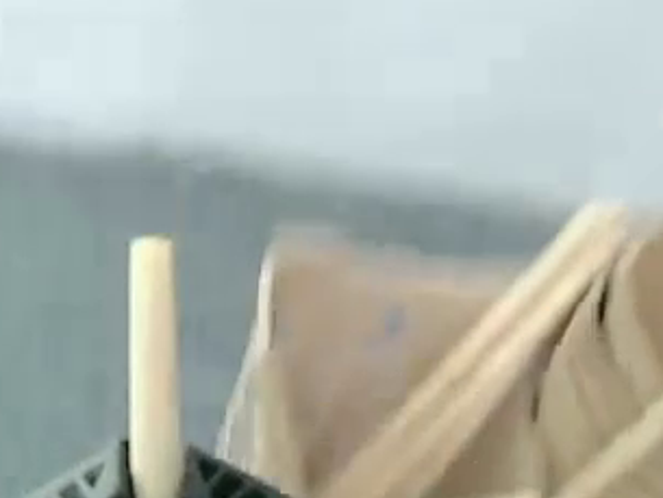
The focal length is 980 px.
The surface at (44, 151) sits 0.459 m from the camera.
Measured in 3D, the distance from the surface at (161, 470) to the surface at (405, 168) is 0.401 m.
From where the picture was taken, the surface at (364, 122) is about 0.502 m away.
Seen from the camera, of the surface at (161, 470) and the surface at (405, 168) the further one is the surface at (405, 168).
